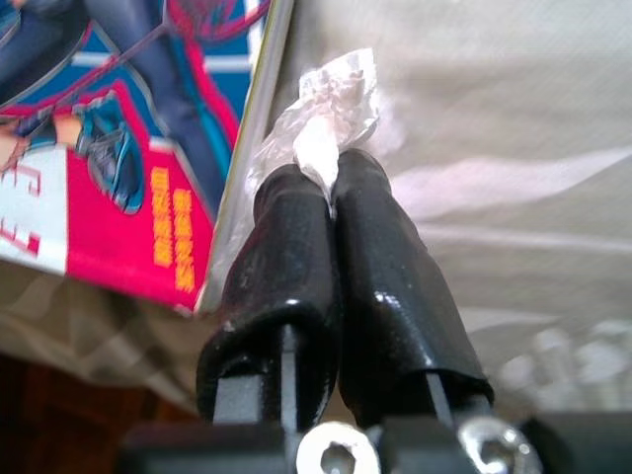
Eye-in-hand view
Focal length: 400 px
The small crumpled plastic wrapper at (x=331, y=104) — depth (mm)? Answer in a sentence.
The scene depth at the small crumpled plastic wrapper at (x=331, y=104) is 122 mm.
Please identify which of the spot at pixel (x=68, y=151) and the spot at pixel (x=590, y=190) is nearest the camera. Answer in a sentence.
Depth-wise, of the spot at pixel (x=68, y=151) and the spot at pixel (x=590, y=190), the nearer is the spot at pixel (x=590, y=190).
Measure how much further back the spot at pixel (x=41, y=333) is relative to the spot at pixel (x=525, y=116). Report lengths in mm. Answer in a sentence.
The extra depth of the spot at pixel (x=41, y=333) over the spot at pixel (x=525, y=116) is 53 mm.
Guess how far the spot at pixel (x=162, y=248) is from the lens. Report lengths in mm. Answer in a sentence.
The camera is separated from the spot at pixel (x=162, y=248) by 115 mm.
